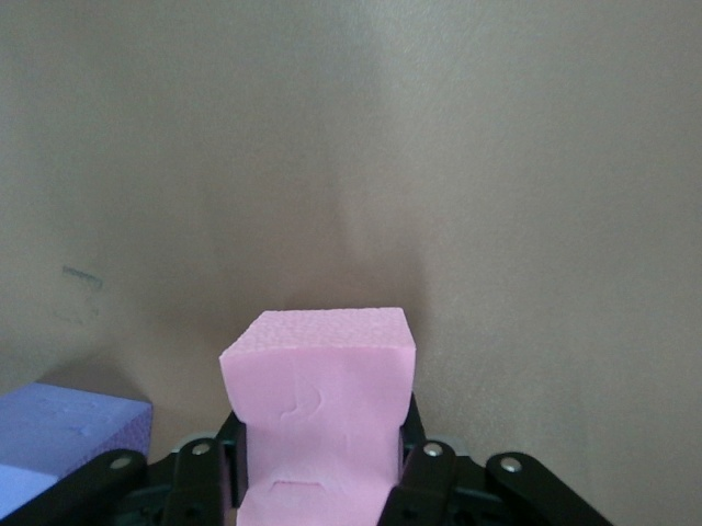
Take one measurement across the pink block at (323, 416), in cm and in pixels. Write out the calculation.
Physical size ≈ 5.2 cm
Edges: (239, 416), (405, 416)
Size in the image = 405 − 239 = 166 px
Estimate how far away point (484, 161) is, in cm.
18.3
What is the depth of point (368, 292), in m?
0.19
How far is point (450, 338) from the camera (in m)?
0.19
